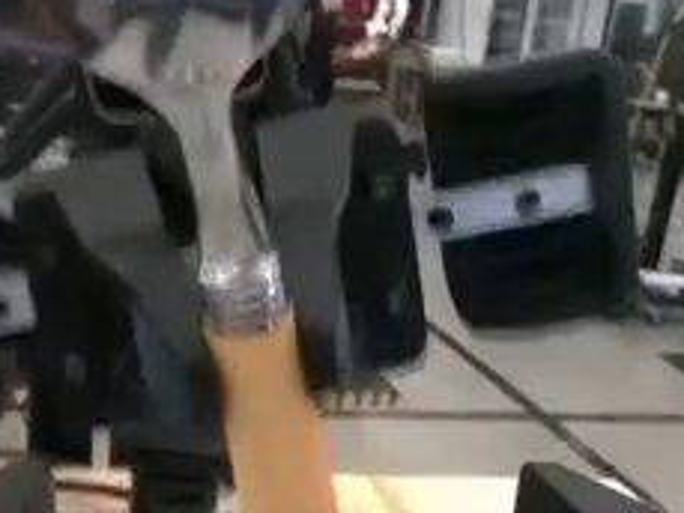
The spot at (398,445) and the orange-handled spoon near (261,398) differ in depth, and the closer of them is the orange-handled spoon near (261,398).
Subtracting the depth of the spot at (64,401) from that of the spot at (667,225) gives 14.7 feet.
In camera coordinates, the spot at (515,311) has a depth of 0.8 feet.
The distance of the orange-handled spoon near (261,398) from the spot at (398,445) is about 9.4 feet.
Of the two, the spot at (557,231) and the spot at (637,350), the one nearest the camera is the spot at (557,231).
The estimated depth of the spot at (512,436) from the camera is 10.3 feet.
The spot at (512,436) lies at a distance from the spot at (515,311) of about 9.8 feet.
